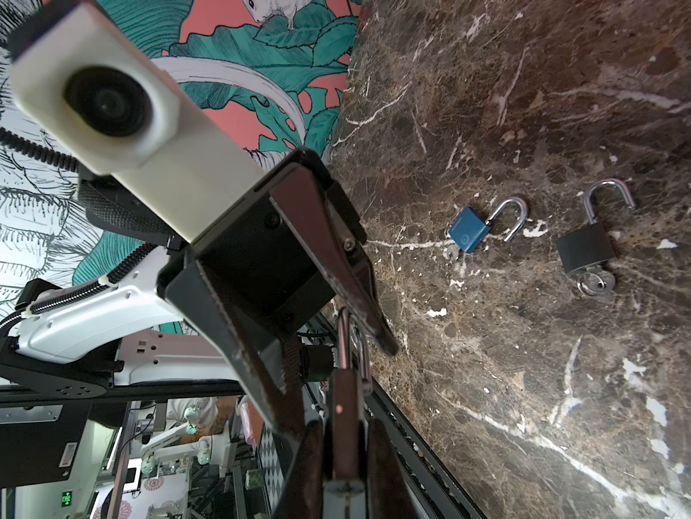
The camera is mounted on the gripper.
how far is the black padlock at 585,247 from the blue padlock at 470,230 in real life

106 millimetres

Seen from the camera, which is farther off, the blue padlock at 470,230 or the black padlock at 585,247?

the blue padlock

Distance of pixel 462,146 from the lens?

360 millimetres

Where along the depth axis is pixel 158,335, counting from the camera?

392 millimetres

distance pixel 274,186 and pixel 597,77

282 millimetres

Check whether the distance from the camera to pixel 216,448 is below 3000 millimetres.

yes

